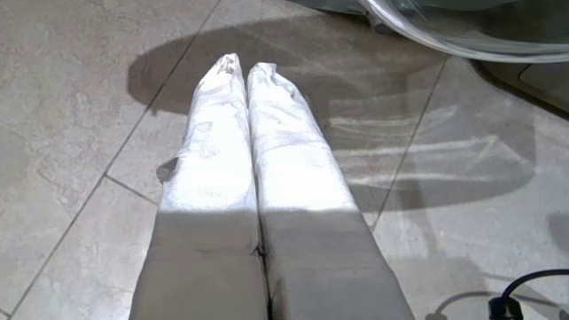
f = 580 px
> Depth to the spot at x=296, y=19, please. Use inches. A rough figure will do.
36 inches
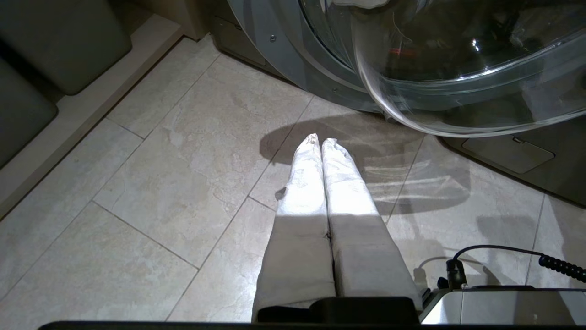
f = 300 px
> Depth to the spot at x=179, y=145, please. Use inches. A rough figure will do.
34 inches
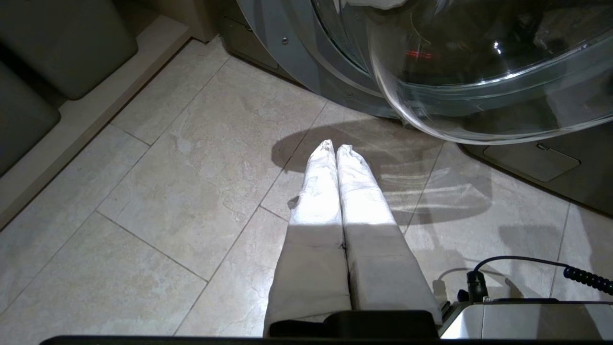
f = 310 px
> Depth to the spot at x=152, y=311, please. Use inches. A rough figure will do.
28 inches
